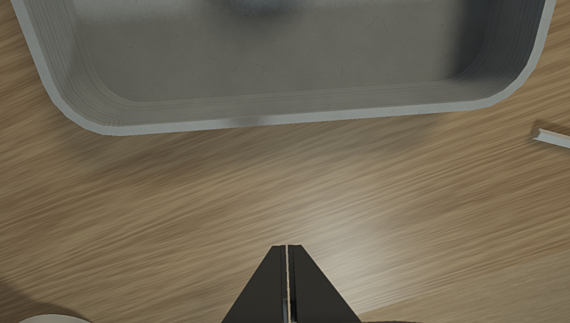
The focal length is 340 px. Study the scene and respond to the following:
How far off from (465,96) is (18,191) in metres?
0.27

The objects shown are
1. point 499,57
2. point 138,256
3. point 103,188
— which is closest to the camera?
point 499,57

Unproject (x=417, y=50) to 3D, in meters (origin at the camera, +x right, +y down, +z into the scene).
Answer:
(0.074, -0.062, 0.191)

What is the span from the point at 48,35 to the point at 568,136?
11.68 inches

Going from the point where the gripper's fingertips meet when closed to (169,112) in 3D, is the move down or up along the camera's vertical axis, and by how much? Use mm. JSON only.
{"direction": "up", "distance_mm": 67}

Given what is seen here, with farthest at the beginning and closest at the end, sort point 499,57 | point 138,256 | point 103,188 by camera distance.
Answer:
point 138,256, point 103,188, point 499,57

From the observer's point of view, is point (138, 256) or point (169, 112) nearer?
point (169, 112)

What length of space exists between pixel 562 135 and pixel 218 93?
0.22 metres

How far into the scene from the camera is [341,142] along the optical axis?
0.22 m

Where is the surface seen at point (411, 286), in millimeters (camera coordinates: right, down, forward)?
(103, 102, 279)

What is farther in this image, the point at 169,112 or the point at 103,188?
the point at 103,188

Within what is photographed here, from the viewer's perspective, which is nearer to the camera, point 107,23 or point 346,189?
point 107,23

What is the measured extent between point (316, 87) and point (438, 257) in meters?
0.17

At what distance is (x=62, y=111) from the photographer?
158mm

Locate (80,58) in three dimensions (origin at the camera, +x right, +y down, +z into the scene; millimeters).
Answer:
(-105, -53, 175)

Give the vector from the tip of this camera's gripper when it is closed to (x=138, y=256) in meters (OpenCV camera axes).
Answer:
(-0.109, 0.028, 0.101)

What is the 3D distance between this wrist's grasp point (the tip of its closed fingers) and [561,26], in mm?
198

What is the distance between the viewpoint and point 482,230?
25.5 centimetres

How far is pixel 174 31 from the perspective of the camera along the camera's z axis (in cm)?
18.1

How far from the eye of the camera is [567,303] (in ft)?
4.17

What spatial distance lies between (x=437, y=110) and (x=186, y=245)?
7.43 inches

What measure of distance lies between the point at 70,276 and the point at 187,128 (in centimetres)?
18.1

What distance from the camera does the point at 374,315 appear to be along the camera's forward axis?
1.25m

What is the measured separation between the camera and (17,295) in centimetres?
26.4

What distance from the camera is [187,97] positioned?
0.646 feet

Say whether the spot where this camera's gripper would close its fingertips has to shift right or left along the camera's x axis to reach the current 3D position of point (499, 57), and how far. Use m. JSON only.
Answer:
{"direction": "right", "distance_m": 0.110}

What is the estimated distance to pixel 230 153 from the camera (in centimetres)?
21.8
